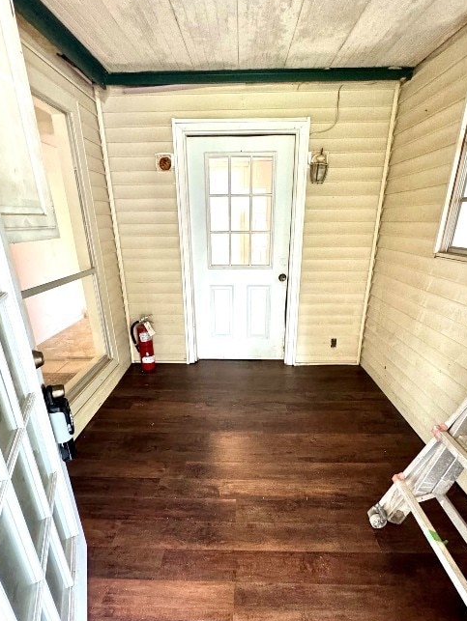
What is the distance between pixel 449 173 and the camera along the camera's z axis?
6.10ft

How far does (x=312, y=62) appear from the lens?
225 centimetres

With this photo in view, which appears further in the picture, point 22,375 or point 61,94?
point 61,94

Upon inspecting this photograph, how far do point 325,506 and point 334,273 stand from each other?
6.20 feet

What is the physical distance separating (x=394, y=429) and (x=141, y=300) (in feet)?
7.66

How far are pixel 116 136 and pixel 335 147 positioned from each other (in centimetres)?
175

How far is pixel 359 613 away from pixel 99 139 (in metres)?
3.27

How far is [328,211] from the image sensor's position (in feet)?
8.66

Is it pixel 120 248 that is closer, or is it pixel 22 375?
pixel 22 375

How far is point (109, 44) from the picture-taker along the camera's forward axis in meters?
2.02

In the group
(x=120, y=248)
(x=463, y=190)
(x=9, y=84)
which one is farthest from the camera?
(x=120, y=248)

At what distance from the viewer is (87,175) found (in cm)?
232

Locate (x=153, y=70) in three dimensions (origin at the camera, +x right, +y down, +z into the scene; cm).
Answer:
(-58, -174, 234)

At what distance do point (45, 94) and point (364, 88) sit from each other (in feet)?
7.15

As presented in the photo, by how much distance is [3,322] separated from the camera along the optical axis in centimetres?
89

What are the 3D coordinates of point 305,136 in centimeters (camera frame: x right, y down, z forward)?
(56, -135, 250)

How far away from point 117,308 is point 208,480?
174 centimetres

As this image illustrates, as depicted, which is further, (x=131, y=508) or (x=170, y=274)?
(x=170, y=274)

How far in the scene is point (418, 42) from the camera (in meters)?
1.99

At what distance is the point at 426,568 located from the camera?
1.23 meters

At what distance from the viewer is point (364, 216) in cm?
265

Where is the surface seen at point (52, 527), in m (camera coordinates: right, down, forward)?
(-0.59, 0.71, 0.95)

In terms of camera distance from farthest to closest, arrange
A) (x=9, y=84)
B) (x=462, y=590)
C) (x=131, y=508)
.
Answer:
1. (x=131, y=508)
2. (x=9, y=84)
3. (x=462, y=590)
